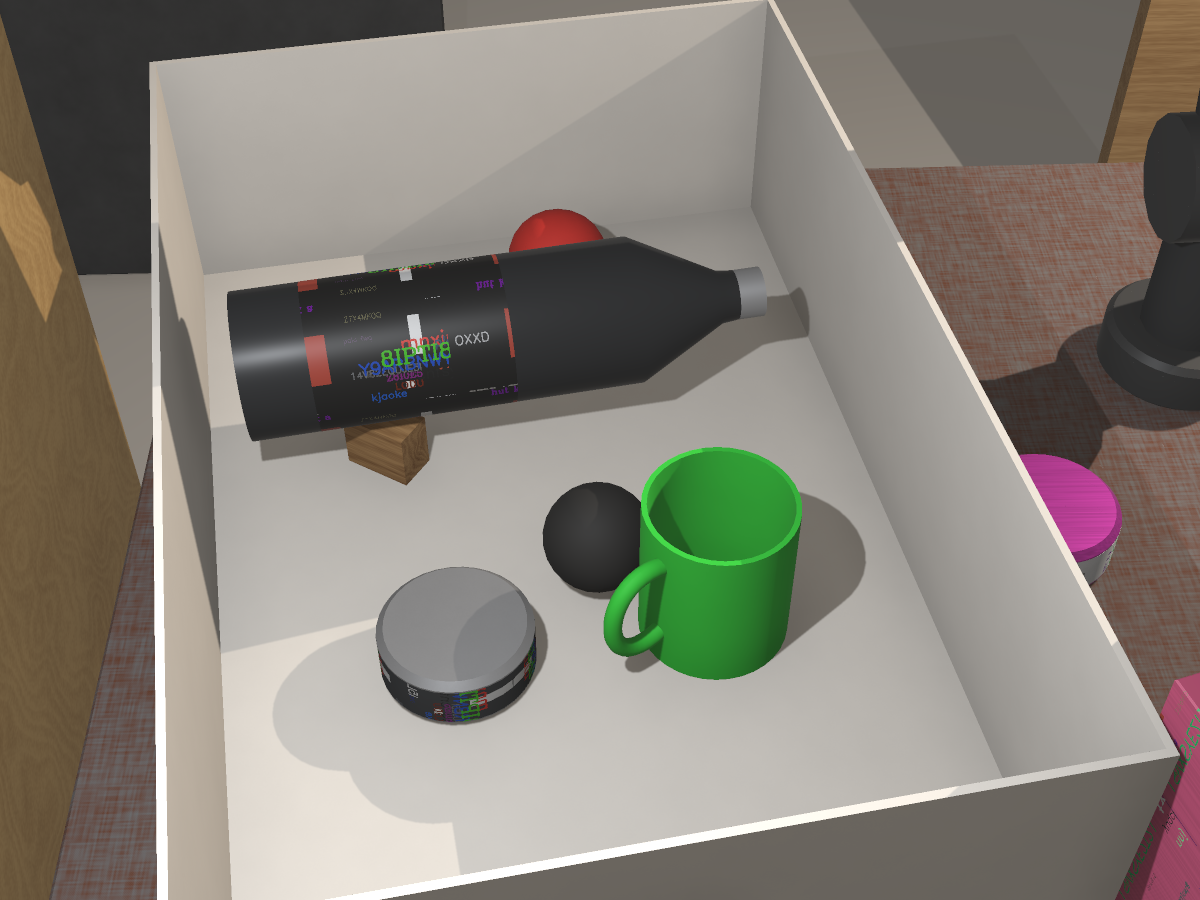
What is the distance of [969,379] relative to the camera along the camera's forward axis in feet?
2.608

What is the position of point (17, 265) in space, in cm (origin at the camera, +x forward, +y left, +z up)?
(112.4, 40.7, 12.9)

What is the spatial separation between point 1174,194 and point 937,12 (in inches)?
82.16

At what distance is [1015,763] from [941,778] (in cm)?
4.0

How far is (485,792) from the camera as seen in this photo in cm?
82.2

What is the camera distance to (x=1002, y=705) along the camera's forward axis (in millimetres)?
814

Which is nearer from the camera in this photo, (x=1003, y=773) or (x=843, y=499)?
(x=1003, y=773)

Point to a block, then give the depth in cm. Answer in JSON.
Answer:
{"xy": [390, 447], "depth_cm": 95.6}

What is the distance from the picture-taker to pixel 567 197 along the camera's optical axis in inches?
44.49

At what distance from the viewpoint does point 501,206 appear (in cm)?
112.4

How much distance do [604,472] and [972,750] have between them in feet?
0.912

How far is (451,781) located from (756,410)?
12.82 inches

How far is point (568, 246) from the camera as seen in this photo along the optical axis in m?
0.940

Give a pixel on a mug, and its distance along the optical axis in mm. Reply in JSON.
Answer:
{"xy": [705, 596], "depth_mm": 823}

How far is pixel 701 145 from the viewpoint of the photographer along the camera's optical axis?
44.16 inches

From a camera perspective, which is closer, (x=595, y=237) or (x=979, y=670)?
(x=979, y=670)

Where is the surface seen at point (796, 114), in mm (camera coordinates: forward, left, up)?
(1022, -125, 213)

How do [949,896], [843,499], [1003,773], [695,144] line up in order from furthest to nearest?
[695,144], [843,499], [1003,773], [949,896]

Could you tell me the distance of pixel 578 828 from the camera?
31.80 inches
